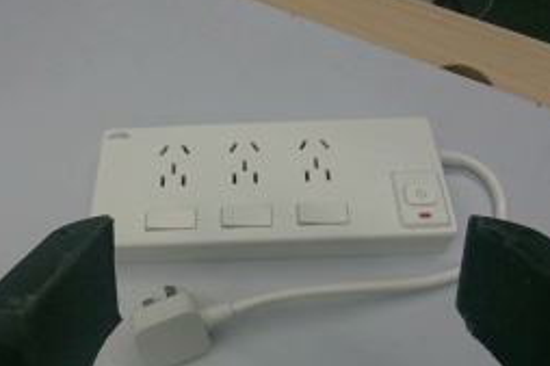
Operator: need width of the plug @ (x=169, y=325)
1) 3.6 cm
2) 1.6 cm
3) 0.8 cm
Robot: 1
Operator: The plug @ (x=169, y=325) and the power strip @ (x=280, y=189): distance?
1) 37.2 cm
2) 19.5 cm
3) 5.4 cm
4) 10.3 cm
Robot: 4
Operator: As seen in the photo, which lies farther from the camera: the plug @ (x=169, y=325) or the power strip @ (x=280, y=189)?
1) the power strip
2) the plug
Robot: 1
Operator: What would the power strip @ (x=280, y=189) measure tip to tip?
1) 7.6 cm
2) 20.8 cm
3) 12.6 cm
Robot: 2
